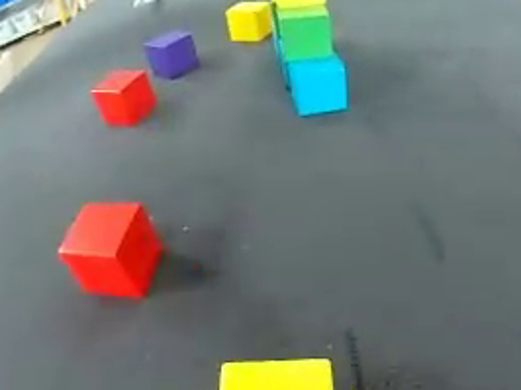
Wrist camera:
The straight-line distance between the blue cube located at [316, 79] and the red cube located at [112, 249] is 15.4 cm.
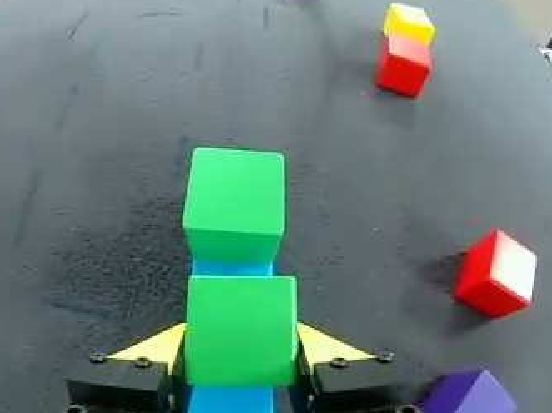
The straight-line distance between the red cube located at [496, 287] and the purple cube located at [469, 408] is 5.7 cm.
